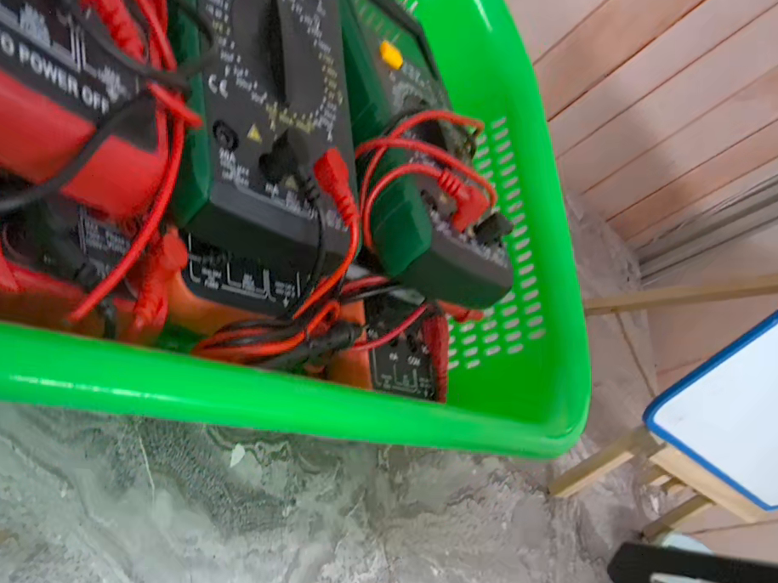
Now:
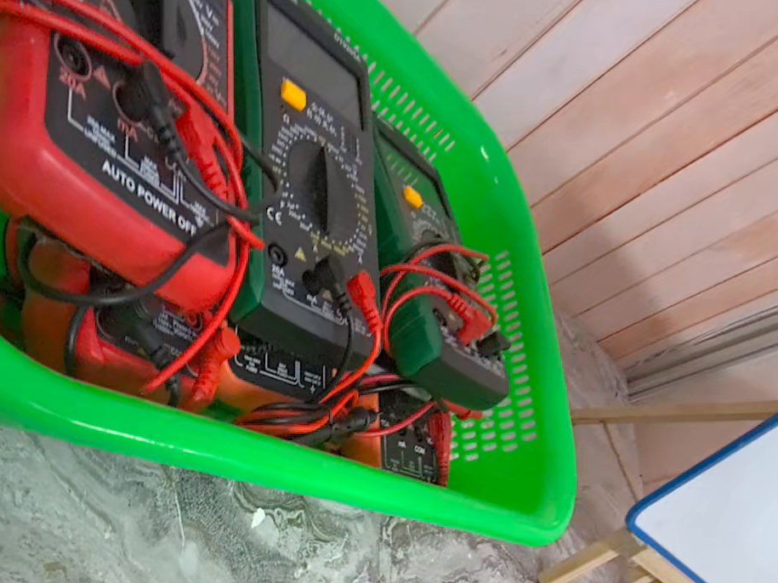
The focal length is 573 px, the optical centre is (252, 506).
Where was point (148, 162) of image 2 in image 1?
[31, 13]
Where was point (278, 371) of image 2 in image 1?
[243, 284]
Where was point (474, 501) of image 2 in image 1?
[476, 416]
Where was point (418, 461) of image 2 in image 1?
[413, 375]
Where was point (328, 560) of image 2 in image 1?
[319, 493]
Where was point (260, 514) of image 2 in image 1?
[239, 451]
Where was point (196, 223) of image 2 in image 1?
[109, 97]
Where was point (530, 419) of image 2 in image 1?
[537, 314]
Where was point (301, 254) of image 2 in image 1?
[255, 133]
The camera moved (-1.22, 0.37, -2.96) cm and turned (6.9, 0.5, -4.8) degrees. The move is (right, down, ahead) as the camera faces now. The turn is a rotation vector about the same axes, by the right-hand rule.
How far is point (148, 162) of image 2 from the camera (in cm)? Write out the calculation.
In image 1: (31, 13)
Lens distortion: small, but non-square pixels can throw off triangulation
Depth by eye ≈ 17.1 cm
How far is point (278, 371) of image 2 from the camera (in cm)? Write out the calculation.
In image 1: (243, 284)
Lens distortion: small, but non-square pixels can throw off triangulation
Depth by eye ≈ 27.3 cm
